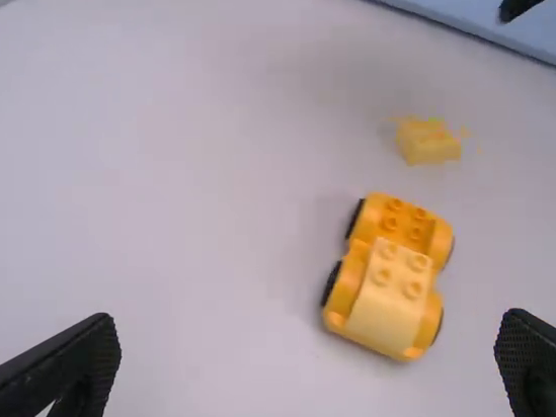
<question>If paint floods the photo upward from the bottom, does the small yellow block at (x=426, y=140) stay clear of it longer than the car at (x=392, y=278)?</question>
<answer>yes</answer>
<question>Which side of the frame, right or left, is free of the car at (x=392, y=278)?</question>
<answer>left</answer>
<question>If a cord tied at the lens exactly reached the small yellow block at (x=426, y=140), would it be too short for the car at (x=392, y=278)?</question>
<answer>no</answer>
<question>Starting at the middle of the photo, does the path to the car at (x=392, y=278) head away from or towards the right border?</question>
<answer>towards</answer>
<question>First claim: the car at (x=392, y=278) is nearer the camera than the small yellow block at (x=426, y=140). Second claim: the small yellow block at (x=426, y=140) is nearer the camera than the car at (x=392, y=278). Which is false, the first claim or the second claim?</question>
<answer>the second claim</answer>
